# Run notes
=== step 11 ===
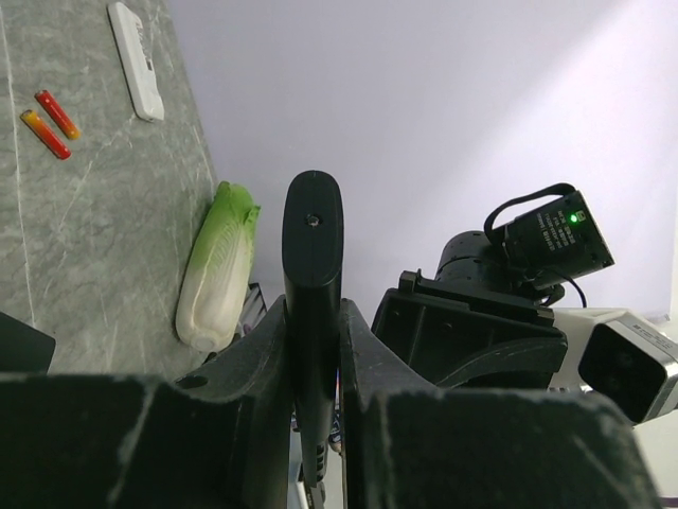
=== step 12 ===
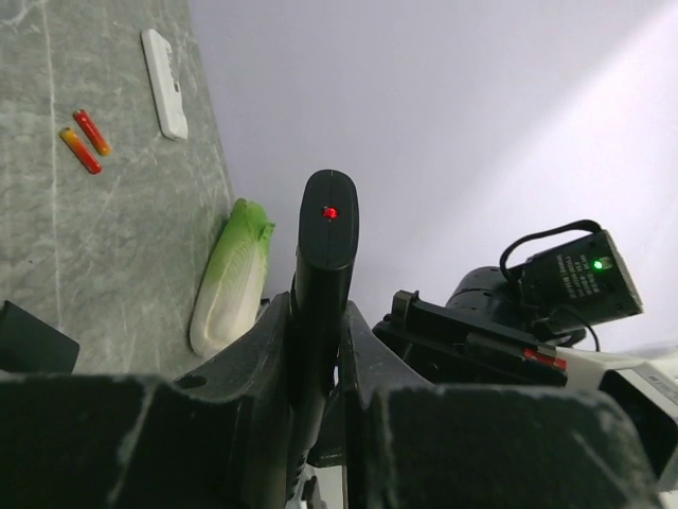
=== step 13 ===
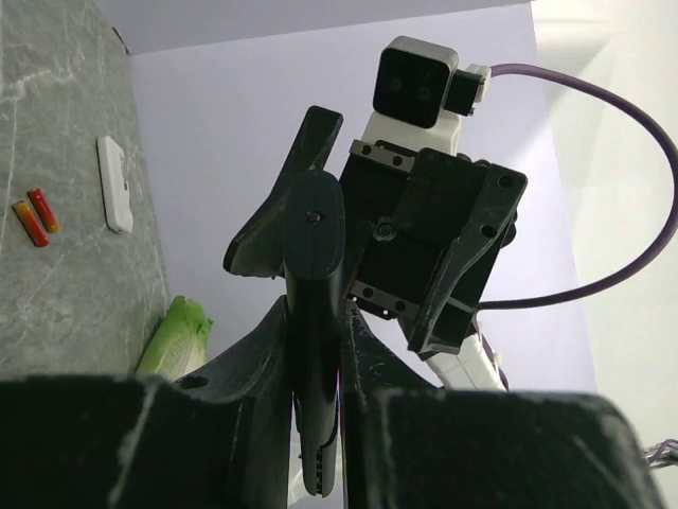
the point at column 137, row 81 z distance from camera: 82.3cm
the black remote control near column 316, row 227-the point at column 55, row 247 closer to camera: the black remote control near column 316, row 227
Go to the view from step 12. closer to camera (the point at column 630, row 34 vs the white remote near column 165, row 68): the white remote near column 165, row 68
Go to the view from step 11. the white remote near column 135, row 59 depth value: 48.5cm
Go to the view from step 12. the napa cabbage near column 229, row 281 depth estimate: 53.3cm
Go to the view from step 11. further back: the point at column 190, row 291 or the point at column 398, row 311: the point at column 190, row 291
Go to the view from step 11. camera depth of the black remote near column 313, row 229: 9.6cm
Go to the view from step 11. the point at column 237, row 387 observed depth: 7.2cm
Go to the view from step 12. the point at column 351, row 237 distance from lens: 9.5cm
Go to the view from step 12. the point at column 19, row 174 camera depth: 29.4cm
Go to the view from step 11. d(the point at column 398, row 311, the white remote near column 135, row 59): 45.3cm
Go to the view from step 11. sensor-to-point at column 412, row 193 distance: 77.5cm
